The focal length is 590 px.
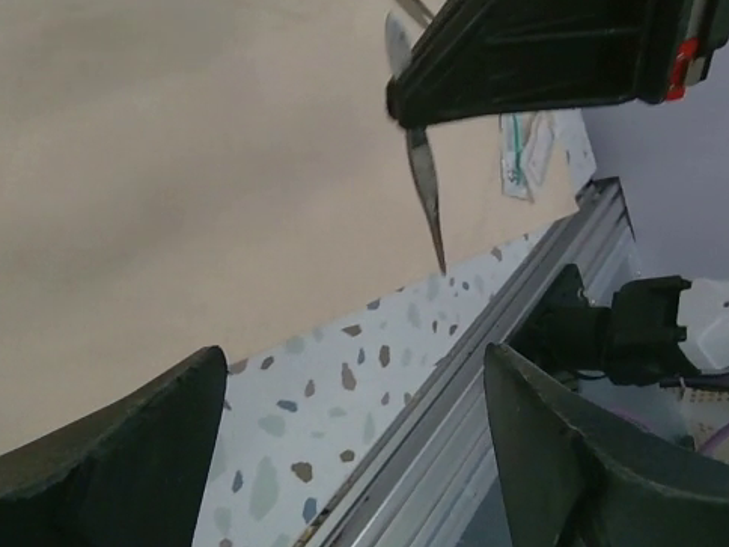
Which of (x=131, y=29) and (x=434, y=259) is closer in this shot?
(x=131, y=29)

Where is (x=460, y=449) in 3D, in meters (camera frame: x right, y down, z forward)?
(0.080, 0.146, 0.489)

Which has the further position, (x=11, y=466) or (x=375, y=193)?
(x=375, y=193)

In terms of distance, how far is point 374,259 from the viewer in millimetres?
424

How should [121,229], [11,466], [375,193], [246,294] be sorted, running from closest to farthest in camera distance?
[11,466] → [121,229] → [246,294] → [375,193]

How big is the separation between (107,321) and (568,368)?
1.421ft

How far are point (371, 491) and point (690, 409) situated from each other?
689mm

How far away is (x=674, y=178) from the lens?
730 mm

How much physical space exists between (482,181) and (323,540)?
1.071 feet

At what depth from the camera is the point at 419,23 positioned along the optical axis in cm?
47.7

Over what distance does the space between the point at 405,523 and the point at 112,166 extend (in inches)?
12.53

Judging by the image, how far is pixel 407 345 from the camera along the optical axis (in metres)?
0.452

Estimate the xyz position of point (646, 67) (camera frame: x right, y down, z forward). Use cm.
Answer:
(8.9, -6.5, 17.9)

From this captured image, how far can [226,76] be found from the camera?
34.1 cm

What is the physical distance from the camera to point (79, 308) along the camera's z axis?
0.276 meters

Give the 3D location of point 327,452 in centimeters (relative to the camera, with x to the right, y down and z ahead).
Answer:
(-2.4, 11.7, 38.9)

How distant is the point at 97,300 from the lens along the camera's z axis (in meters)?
0.282

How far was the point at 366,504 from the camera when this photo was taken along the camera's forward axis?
41.2 centimetres

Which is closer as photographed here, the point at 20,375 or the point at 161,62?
the point at 20,375

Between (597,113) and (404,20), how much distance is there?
15.22 inches

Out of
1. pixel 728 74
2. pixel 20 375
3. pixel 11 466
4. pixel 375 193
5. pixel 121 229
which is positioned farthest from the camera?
pixel 728 74

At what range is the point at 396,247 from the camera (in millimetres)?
443

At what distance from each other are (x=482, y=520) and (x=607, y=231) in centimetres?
41.7
